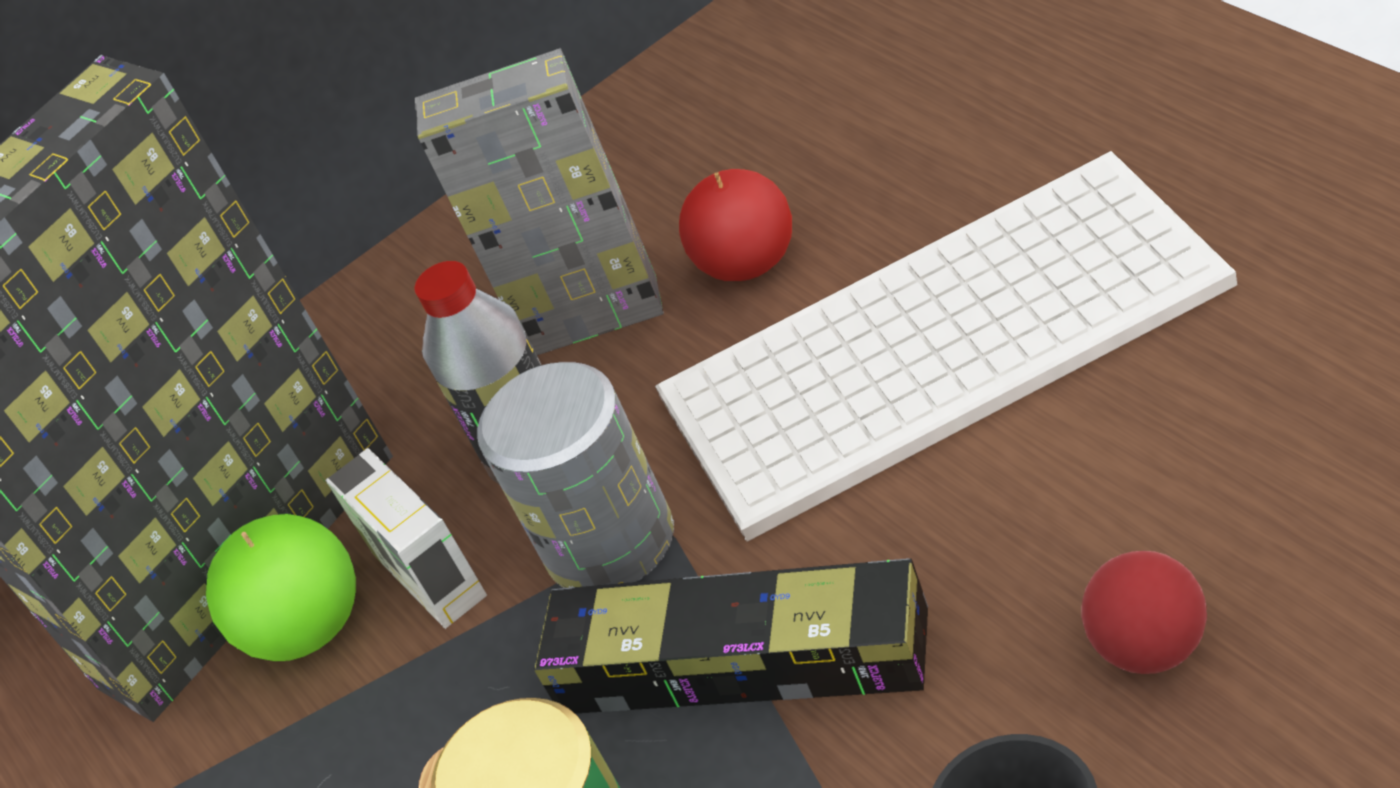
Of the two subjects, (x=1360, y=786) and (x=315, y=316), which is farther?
(x=315, y=316)

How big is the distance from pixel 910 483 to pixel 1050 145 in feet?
0.880

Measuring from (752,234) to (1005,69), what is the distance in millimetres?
227

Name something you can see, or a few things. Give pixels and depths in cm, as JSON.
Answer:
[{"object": "keyboard", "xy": [939, 341], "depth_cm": 110.7}]

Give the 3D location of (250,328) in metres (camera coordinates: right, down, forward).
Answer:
(-0.242, -0.035, 1.082)

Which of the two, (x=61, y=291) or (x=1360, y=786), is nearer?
(x=1360, y=786)

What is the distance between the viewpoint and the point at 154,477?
1059mm

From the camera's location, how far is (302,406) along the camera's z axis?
3.699 feet

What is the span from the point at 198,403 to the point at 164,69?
0.339 meters

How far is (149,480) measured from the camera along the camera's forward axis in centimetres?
105.7

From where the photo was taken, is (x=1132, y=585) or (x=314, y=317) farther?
(x=314, y=317)

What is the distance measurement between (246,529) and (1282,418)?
0.547 m

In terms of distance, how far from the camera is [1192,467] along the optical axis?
1.019 m

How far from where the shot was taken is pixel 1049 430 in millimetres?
1063

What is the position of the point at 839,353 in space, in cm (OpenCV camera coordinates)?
(7.8, -2.3, 112.3)

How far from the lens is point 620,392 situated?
1.178 m

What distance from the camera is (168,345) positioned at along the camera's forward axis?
1042mm

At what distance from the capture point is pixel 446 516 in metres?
1.149
